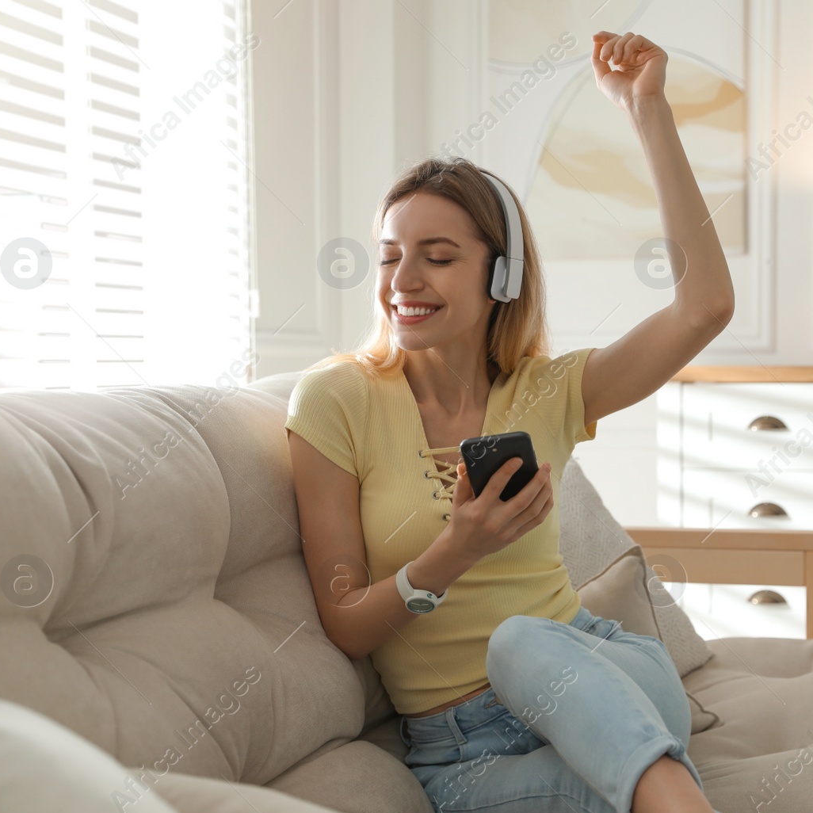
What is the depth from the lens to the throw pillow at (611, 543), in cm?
164.1
